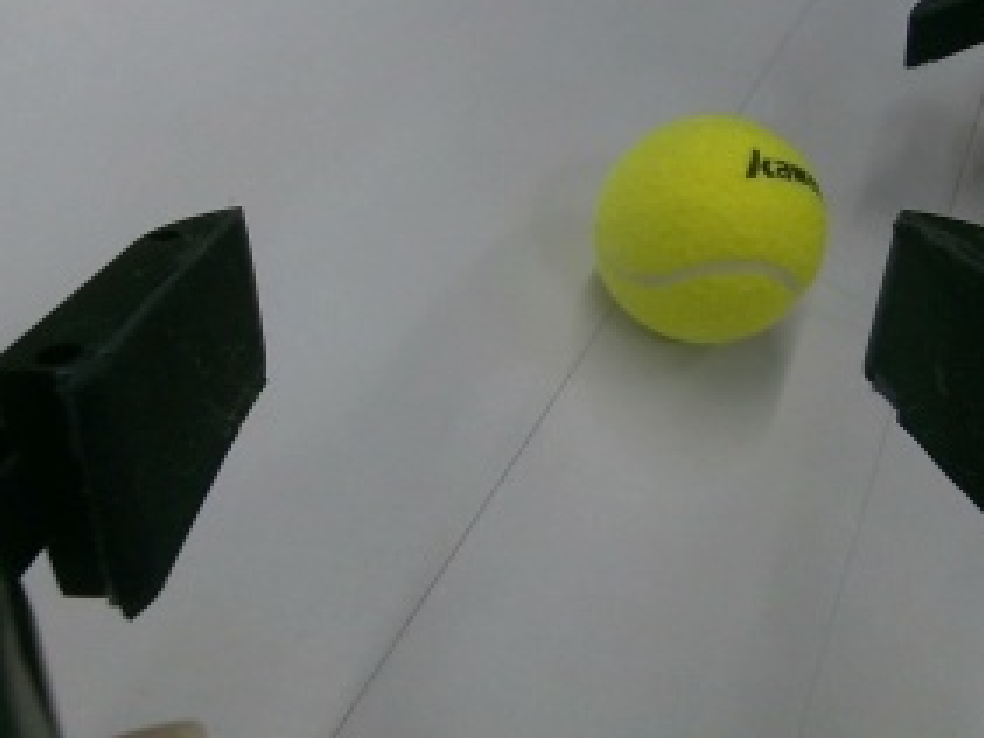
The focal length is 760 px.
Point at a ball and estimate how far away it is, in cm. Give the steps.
Pixel: (712, 232)
Edge pixels: (625, 313), (791, 148)
Size in the image = sqrt((791 - 625)**2 + (313 - 148)**2) = 234 px
True size ~ 6.4 cm
Depth = focal length * true size / size in the image = 760 * 6.4 / 234 = 20.8 cm
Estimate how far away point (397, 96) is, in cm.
28.7
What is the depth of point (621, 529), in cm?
20.1
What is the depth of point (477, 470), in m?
0.204
